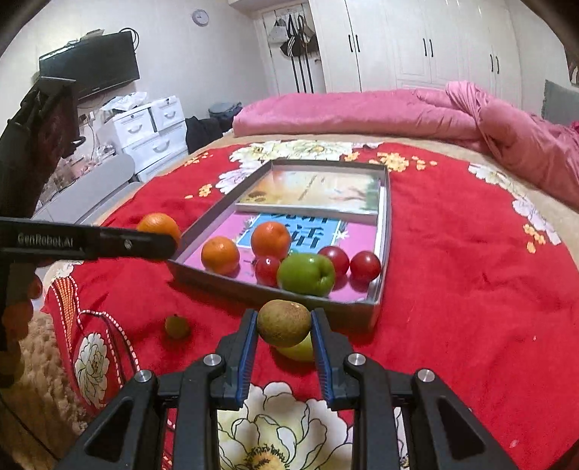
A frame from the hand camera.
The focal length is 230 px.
how far away is the point at 441,219 from the point at 380,155
I need it in centimeters. A rough figure will do. Answer in a sentence.
The direct distance between the point at 380,155 and the point at 441,219 works out to 25 centimeters.
How far off is the point at 353,271 from whoever took this picture (centimeters)? A rough figure will do. Answer in a sentence.
From the lens, the point at 353,271 is about 20 centimeters away.
How far is the point at 437,336 located from the point at 410,310 (centimeters)? A rough figure will do. Answer in a sentence.
The point at 410,310 lies at a distance from the point at 437,336 of about 3 centimeters.
Please report the distance between the lens and the point at 240,64. I need it in centimeters. A rough figure will do. Answer in a sentence.
The camera is separated from the point at 240,64 by 236 centimeters.
